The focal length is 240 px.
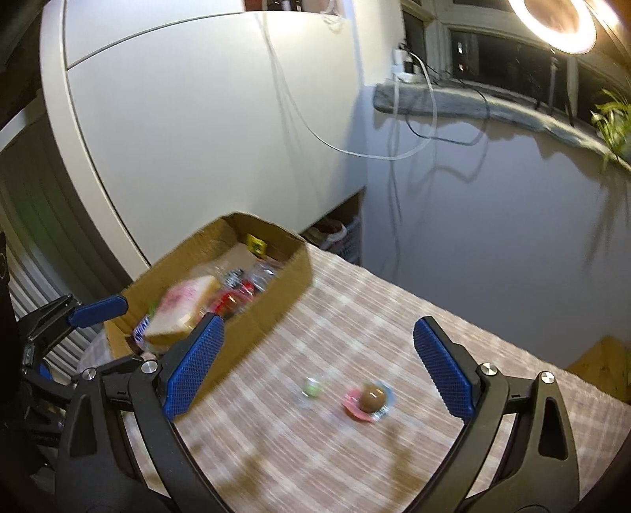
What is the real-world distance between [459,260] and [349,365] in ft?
1.923

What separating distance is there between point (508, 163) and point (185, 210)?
2.249ft

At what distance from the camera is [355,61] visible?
49.3 cm

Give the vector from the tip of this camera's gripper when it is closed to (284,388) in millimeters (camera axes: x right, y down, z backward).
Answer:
(-34, 103, -87)

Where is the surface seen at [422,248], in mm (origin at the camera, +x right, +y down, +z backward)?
(341, -6, -733)

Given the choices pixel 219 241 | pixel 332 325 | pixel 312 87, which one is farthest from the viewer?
pixel 312 87

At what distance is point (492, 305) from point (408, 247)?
1.165ft

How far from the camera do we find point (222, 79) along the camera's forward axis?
0.313m

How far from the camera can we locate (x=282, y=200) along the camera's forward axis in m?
0.533

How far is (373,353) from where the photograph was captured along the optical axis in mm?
234

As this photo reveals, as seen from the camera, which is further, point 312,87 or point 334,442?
point 312,87

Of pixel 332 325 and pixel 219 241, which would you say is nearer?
pixel 332 325

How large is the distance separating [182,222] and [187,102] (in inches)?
8.16

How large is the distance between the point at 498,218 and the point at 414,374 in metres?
0.507

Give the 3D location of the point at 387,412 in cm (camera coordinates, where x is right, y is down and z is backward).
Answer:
(6.6, 15.2, -18.4)

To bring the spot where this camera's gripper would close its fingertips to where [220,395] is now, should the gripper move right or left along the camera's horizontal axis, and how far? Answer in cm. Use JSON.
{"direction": "left", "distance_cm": 10.4}

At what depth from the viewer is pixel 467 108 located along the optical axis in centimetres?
39.3

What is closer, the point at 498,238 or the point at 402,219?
the point at 498,238

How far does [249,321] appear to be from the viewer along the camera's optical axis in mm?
232

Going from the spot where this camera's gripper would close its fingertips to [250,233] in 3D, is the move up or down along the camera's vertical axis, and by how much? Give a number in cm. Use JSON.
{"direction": "up", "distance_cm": 6.3}

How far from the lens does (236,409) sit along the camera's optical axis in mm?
200

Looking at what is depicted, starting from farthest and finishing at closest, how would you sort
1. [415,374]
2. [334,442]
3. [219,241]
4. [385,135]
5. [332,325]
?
[385,135], [219,241], [332,325], [415,374], [334,442]

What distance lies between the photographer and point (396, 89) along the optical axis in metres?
0.485

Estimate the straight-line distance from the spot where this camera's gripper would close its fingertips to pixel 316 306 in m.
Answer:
0.163

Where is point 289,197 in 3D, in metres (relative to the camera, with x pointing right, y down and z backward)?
(-0.062, -0.122, -0.545)

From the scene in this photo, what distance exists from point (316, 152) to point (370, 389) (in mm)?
506

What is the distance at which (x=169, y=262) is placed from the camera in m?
0.307
